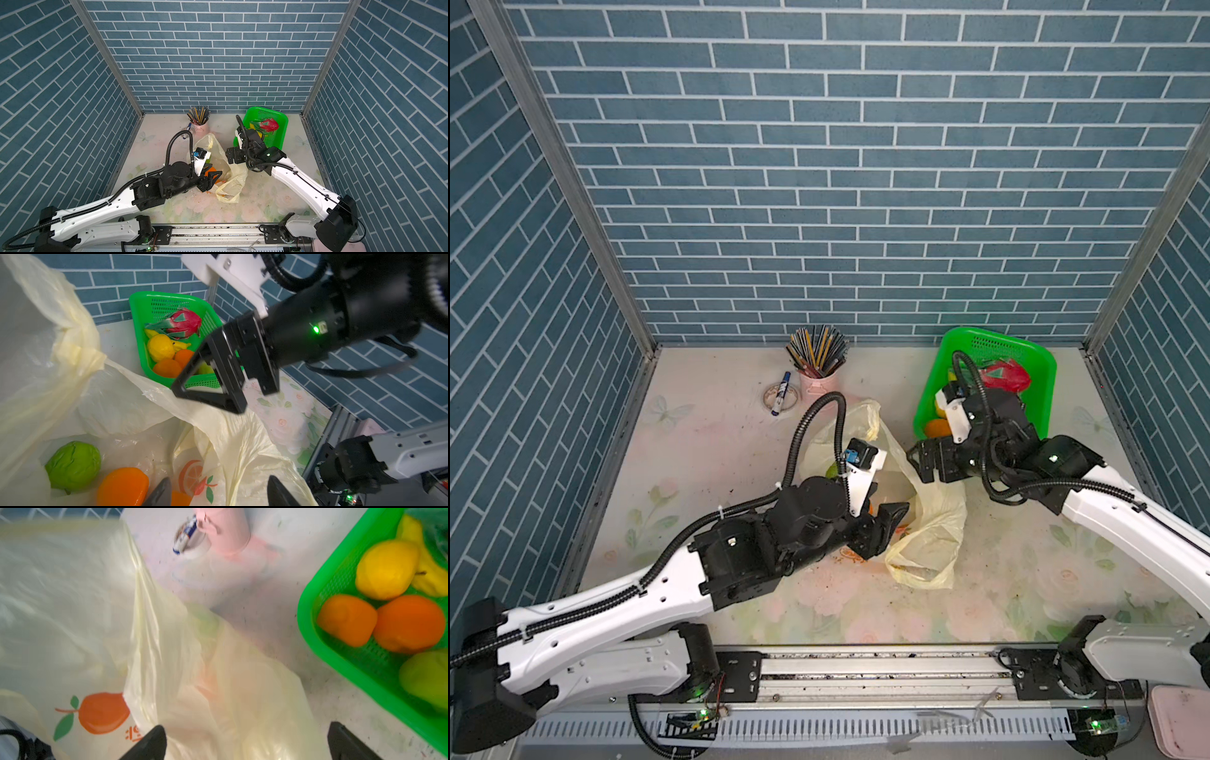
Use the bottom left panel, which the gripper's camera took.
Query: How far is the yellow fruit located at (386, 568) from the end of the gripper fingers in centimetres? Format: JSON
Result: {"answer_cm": 26.3}
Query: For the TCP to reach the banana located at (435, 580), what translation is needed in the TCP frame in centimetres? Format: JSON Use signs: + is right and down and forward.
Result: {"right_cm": 27.3, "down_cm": -4.2, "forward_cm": 18.4}
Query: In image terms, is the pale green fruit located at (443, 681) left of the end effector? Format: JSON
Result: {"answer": false}
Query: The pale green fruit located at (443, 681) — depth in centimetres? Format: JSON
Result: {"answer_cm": 18.7}
